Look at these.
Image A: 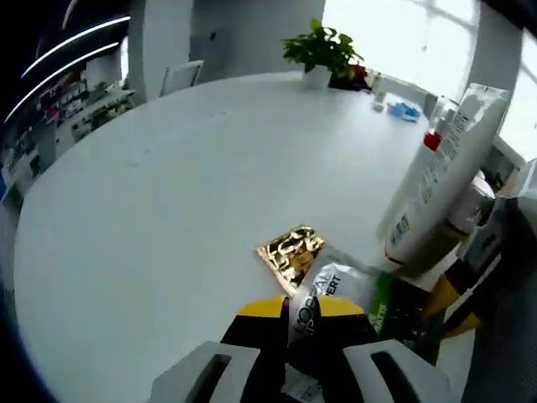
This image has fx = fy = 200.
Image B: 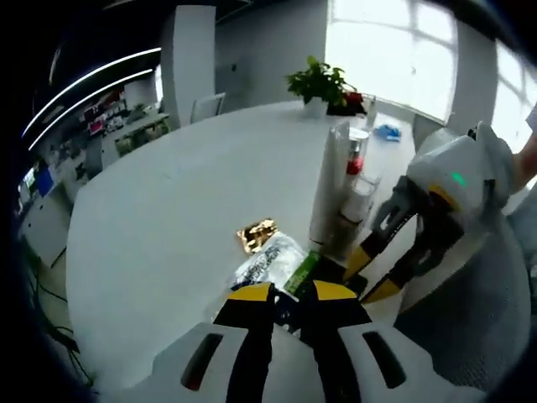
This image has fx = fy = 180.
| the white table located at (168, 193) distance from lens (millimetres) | 362 |
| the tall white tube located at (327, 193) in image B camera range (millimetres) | 175 |
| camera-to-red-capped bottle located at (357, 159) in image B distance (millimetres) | 201 |
